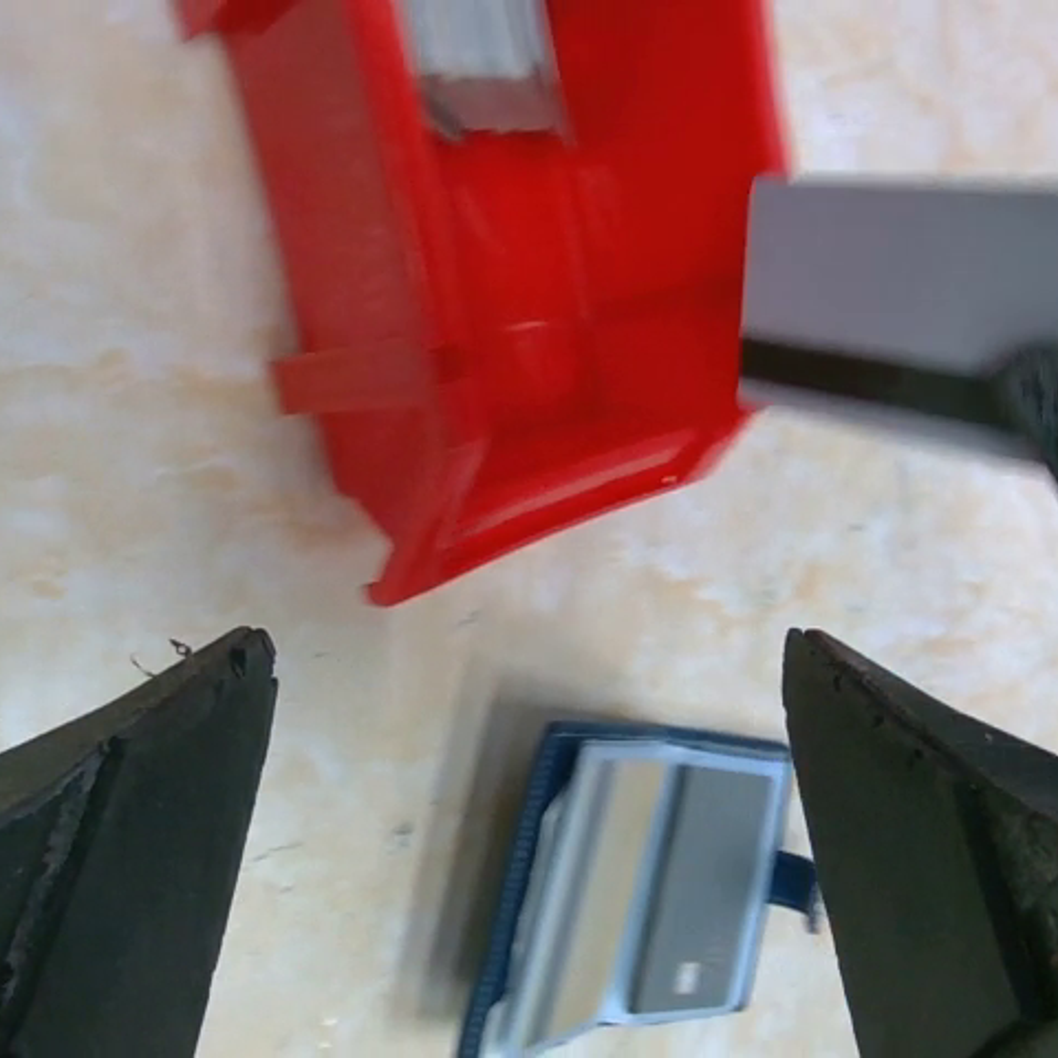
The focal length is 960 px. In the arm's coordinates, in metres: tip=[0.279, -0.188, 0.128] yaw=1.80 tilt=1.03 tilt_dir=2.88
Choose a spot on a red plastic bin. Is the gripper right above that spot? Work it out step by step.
Red plastic bin: at (512, 265)
Spot straight below the gripper: (243, 600)
Error right in the picture ~ 0.081 m
Error up in the picture ~ 0.095 m
Picture right, in the arm's axes = (cos(yaw), sin(yaw)) = (cos(1.80), sin(1.80)) = (-0.227, 0.974)
Picture up, in the arm's axes = (-sin(yaw), cos(yaw)) = (-0.974, -0.227)
Move = error right * picture right + error up * picture up = 0.081 * (-0.227, 0.974) + 0.095 * (-0.974, -0.227) = (-0.111, 0.057) m
Goal = tip + move = (0.279, -0.188) + (-0.111, 0.057) = (0.168, -0.131) m
Length of the move = sqrt((-0.111)**2 + 0.057**2) = 0.125 m
Lined up (within 0.02 m)? 0.125 >= 0.02, so no
